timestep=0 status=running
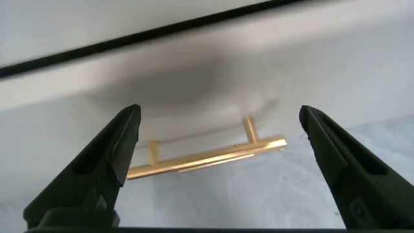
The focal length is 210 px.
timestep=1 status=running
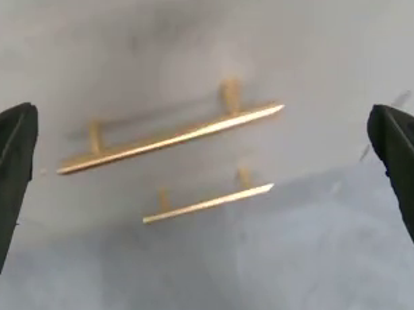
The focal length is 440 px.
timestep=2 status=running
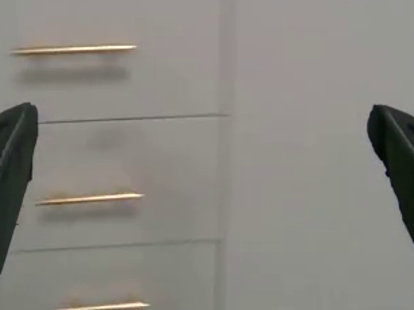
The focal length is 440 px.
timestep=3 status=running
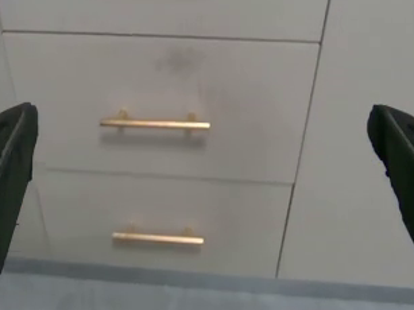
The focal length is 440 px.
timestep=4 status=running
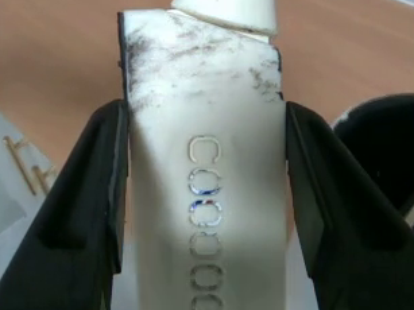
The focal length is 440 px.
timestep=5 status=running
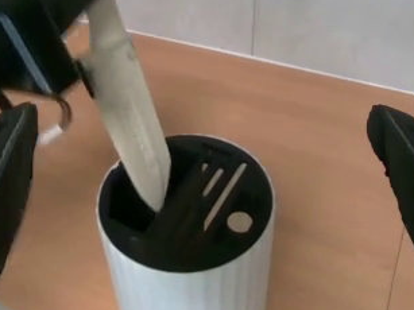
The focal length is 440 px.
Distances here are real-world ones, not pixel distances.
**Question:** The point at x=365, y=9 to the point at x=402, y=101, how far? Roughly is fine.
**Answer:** About 0.17 metres, straight-line.

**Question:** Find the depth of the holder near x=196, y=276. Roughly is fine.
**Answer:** About 0.33 metres.

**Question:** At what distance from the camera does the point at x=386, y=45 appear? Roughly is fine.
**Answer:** Estimated at 0.72 metres.

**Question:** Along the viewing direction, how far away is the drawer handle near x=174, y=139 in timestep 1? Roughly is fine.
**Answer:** 0.37 metres or so.

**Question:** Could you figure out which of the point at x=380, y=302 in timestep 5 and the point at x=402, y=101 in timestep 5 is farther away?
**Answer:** The point at x=402, y=101 in timestep 5.

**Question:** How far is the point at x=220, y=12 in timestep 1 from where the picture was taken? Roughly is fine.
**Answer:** It's 0.25 metres away.

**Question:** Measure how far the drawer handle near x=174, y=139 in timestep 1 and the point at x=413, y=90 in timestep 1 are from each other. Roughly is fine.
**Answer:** The distance is about 0.25 metres.

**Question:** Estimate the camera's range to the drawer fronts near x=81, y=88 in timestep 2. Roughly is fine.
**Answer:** The camera is 0.61 metres from the drawer fronts near x=81, y=88 in timestep 2.

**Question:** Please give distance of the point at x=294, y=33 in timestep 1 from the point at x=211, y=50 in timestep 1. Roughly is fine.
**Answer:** Roughly 0.06 metres.

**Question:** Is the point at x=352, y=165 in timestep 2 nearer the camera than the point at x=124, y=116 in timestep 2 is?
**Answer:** No.

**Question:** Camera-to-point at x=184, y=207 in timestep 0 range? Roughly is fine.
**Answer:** It's 0.63 metres away.

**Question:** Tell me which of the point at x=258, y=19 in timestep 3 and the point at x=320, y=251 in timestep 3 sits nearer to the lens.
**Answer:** Going with the point at x=258, y=19 in timestep 3.

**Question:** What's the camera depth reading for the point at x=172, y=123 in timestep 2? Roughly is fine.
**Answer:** About 0.66 metres.

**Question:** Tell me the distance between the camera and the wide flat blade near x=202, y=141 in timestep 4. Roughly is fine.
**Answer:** About 0.14 metres.

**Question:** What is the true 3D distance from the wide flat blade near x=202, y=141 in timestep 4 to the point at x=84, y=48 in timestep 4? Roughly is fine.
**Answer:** Somewhere around 0.63 metres.

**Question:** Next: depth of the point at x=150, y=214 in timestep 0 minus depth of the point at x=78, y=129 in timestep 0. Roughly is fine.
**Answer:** 0.44 metres behind.

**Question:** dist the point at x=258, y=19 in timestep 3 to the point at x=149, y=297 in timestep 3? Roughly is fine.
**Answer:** ~0.61 metres

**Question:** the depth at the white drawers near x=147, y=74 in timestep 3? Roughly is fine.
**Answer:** Around 0.59 metres.

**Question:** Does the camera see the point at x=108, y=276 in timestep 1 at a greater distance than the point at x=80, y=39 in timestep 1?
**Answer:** Yes.

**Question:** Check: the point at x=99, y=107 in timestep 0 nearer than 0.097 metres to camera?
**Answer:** No.

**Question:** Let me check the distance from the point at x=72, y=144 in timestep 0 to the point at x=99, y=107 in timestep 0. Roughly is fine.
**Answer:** Straight line: 0.08 metres.

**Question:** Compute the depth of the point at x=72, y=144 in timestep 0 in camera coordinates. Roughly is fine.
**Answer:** It's roughly 0.22 metres from the lens.

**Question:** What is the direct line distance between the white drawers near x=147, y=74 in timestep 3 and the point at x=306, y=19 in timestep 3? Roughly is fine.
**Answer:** They're about 0.22 metres apart.

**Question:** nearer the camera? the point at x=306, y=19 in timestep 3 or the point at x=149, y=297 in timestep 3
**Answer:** Looks like the point at x=306, y=19 in timestep 3.

